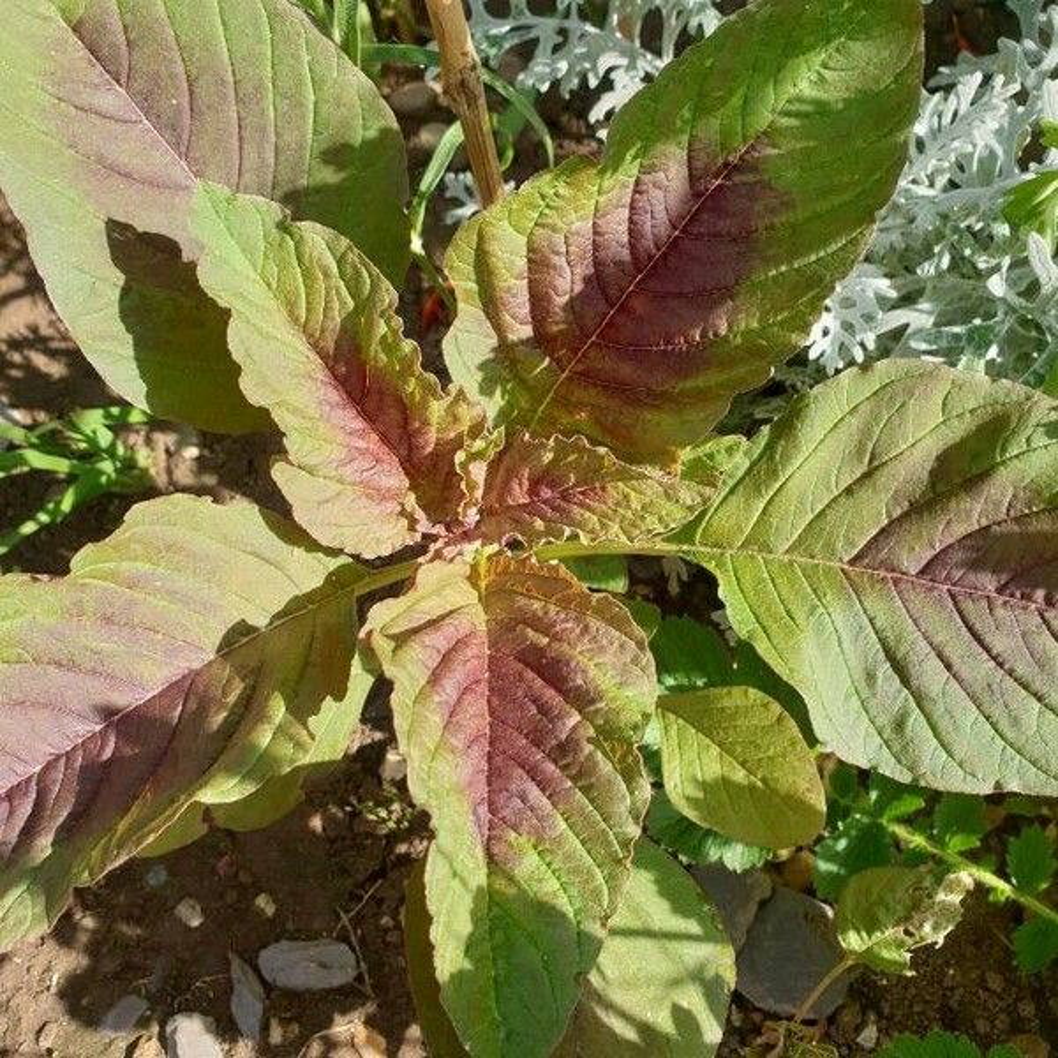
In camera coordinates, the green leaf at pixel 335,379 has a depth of 20 inches.
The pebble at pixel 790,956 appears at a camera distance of 27 inches.
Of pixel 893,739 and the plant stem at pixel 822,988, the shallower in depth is pixel 893,739.
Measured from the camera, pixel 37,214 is 21 inches away.
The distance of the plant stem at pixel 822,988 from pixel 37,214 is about 13 inches.
